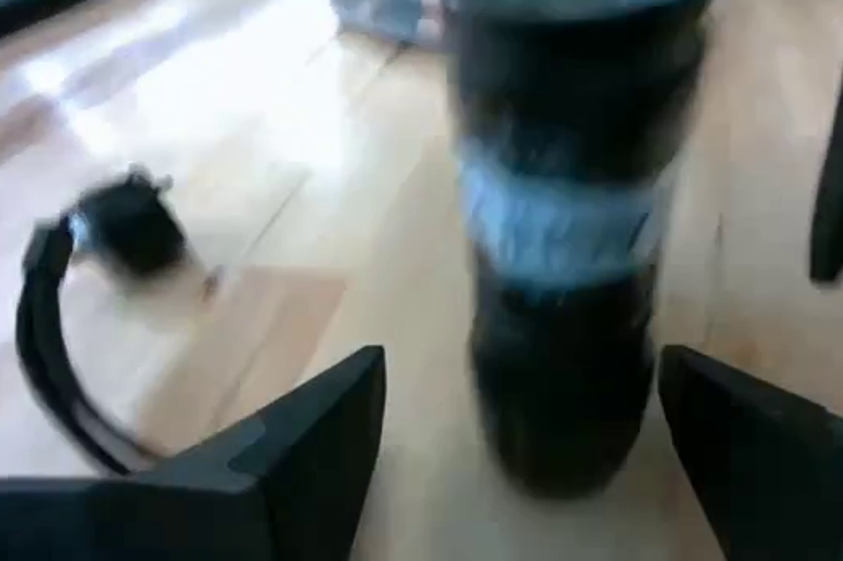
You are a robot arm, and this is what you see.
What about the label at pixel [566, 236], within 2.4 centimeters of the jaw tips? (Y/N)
N

